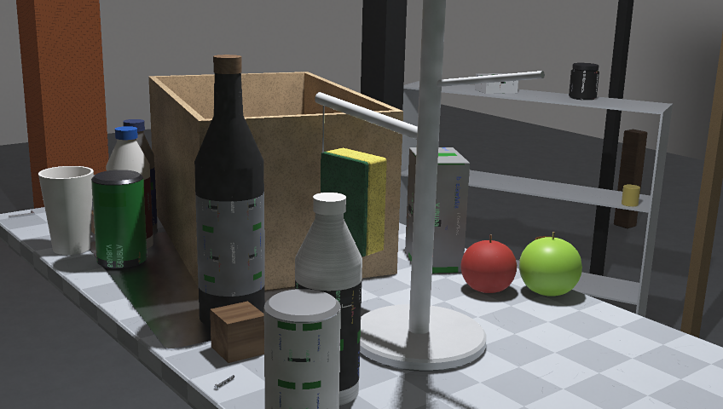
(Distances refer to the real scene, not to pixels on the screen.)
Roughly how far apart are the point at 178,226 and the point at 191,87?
10.67 inches

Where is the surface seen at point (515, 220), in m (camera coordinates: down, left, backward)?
(0.076, -0.738, -4.095)

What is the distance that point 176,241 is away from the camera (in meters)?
1.210

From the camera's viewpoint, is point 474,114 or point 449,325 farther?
point 474,114

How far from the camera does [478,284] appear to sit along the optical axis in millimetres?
1065

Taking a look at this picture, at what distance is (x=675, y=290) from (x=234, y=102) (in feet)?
8.985

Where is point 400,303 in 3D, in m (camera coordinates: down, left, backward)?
(0.122, -0.048, -1.048)

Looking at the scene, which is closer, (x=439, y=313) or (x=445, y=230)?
(x=439, y=313)

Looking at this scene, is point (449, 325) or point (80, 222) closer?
point (449, 325)

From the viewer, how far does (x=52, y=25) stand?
332.0 centimetres

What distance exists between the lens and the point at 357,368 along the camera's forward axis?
0.817 metres

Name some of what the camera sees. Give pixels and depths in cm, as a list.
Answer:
- bottle (229, 201): 91.9 cm
- can (119, 219): 110.8 cm

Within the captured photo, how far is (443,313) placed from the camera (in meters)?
0.989

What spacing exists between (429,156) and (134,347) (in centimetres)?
38.9

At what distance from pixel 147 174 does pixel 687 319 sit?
81.76 inches

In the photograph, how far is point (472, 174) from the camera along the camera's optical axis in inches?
105.56

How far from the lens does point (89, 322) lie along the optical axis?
2.857 meters

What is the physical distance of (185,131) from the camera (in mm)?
1071
